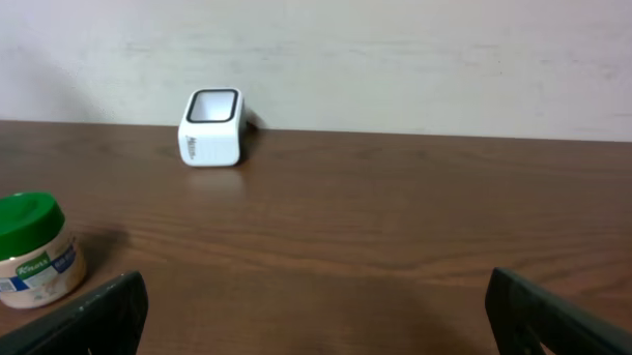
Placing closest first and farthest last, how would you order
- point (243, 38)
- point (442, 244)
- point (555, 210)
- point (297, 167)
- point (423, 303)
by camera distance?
point (423, 303) < point (442, 244) < point (555, 210) < point (297, 167) < point (243, 38)

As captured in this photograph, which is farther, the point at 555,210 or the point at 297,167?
the point at 297,167

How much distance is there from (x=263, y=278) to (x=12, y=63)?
67.6 cm

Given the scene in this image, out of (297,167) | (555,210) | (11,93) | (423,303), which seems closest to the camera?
(423,303)

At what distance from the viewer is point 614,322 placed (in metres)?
0.28

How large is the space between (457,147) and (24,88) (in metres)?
0.81

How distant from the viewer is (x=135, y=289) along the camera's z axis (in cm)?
8.8

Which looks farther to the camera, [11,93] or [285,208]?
[11,93]

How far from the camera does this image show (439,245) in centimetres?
35.4

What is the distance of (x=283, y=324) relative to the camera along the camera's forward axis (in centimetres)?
27.7

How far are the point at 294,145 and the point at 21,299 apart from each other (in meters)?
0.39

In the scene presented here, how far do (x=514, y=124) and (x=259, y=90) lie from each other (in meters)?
0.44

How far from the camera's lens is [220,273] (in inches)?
12.78

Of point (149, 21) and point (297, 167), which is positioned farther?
point (149, 21)

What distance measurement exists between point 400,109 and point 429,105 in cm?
4.8

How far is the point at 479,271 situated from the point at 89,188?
1.626 ft

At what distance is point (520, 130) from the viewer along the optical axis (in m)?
0.57

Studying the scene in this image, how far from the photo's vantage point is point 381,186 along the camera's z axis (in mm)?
454

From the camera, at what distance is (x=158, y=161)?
521mm

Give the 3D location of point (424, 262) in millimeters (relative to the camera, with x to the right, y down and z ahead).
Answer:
(108, 85, 335)

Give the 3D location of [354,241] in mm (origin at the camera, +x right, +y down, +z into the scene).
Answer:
(42, 69, 362)

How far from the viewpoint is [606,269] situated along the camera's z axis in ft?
1.06

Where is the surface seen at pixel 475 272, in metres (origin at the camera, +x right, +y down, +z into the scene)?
(0.153, 0.092, 0.323)
